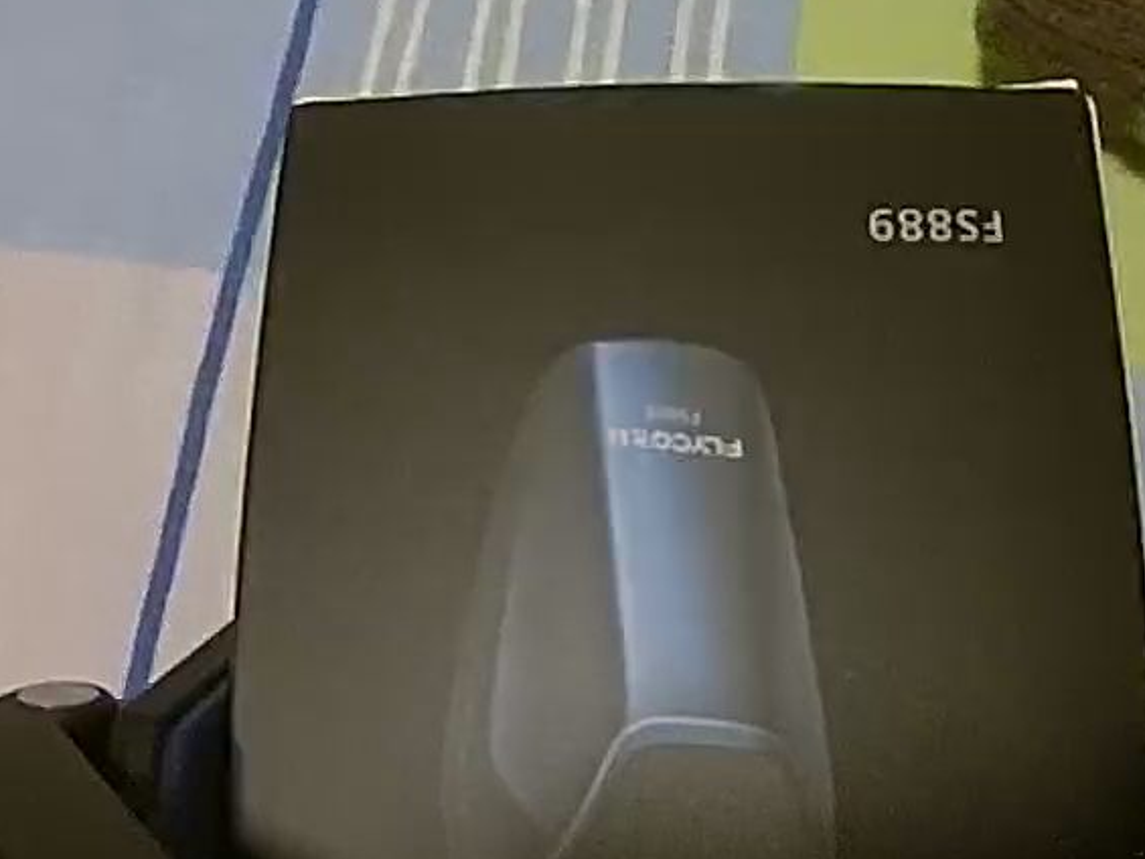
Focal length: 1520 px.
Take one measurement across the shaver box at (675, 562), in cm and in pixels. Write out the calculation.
True size ≈ 7.5 cm
Endpoints: (242, 562), (1143, 562)
Size in pixels = 1143 - 242 = 901 px
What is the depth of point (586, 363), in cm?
12.7
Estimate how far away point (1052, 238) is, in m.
0.132
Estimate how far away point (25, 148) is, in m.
0.211
